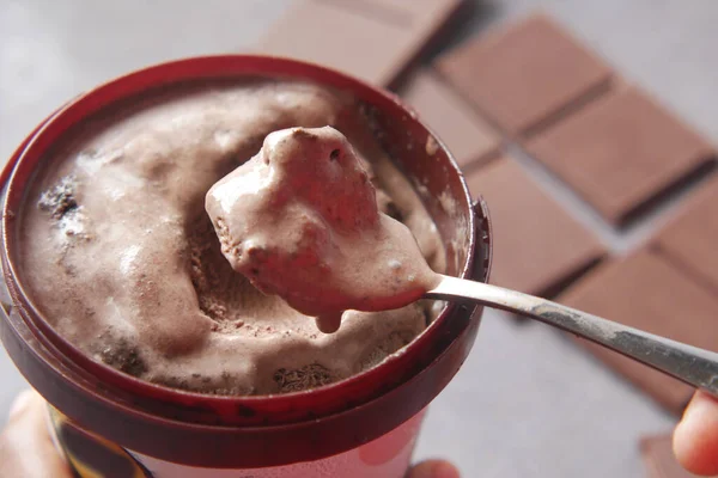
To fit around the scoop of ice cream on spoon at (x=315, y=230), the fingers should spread 3.2 cm.
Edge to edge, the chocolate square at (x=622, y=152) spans 4.2 cm.
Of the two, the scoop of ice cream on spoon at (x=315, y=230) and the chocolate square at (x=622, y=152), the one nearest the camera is the scoop of ice cream on spoon.
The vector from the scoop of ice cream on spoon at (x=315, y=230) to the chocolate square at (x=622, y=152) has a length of 22.6 cm.
